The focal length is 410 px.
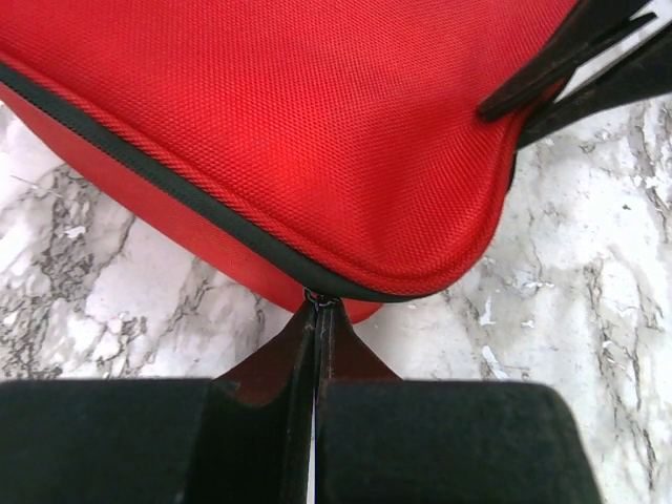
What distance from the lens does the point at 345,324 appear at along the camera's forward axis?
0.382 feet

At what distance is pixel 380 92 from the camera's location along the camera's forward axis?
6.10 inches

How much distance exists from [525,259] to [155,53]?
0.712 feet

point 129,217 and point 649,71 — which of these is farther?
point 129,217

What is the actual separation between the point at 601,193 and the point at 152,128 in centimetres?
27.2

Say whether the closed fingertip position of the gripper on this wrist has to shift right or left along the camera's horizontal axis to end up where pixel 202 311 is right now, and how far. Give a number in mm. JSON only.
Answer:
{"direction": "left", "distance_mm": 62}

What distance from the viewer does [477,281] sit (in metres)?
0.237

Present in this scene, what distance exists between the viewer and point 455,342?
225mm

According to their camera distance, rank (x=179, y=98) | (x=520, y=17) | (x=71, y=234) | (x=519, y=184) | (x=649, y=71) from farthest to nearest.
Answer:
(x=519, y=184) → (x=71, y=234) → (x=520, y=17) → (x=179, y=98) → (x=649, y=71)

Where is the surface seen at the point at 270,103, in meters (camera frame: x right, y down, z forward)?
(-0.024, -0.053, 0.142)

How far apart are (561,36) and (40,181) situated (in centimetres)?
24.0

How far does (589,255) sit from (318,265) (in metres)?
0.208

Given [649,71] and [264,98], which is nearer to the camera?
[649,71]

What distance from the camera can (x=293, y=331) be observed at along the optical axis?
11.0cm

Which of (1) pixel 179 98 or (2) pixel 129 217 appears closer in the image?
(1) pixel 179 98

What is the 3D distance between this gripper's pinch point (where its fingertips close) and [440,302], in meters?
0.103

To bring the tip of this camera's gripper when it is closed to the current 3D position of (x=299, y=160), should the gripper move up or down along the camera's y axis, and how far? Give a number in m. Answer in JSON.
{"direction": "up", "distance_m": 0.051}

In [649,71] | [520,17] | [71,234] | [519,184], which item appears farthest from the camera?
[519,184]

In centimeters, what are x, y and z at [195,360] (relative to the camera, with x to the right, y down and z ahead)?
(-7.0, 5.0, 20.0)

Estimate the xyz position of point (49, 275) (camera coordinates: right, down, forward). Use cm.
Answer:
(-14.2, 0.9, 19.9)

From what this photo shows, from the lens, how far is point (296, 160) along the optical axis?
0.444 ft

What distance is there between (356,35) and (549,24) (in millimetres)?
82

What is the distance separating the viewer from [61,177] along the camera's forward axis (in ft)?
0.699

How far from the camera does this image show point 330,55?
15.6cm

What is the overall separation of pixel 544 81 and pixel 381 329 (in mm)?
137

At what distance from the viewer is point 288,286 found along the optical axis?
0.163 meters

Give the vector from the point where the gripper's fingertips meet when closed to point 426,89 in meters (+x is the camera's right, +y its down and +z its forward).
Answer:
(0.041, -0.084, 0.011)
